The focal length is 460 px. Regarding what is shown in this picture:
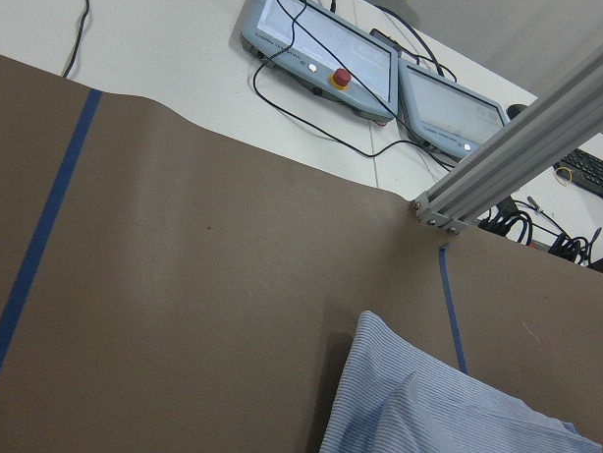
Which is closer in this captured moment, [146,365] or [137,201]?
[146,365]

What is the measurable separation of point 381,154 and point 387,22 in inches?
18.38

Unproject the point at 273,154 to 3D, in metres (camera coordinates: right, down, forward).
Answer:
(-0.030, -0.077, 0.488)

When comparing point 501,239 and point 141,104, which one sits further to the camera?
point 501,239

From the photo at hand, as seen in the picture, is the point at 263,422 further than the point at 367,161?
No

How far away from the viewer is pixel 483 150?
47.6 centimetres

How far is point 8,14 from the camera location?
55.2 cm

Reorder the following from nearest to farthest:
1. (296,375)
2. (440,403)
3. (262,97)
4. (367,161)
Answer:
(296,375)
(440,403)
(262,97)
(367,161)

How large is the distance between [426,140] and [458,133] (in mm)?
102

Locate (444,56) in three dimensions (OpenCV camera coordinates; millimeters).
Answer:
(351, -418, 1121)

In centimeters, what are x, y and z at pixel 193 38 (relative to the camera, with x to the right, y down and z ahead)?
(-16.2, -28.3, 69.3)

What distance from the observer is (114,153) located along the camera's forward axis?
394mm

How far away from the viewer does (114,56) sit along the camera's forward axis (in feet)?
1.958

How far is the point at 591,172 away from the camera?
1141mm

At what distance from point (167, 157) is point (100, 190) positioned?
0.071 meters

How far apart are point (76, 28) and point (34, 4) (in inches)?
2.14

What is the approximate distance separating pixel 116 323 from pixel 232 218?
0.458 ft

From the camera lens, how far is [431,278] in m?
0.510

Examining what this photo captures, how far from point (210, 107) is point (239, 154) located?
202 mm

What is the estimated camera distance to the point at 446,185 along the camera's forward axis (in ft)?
1.701

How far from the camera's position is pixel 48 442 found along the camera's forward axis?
26.9cm

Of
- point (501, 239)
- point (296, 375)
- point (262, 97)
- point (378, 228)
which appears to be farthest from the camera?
point (262, 97)

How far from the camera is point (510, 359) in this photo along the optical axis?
506mm
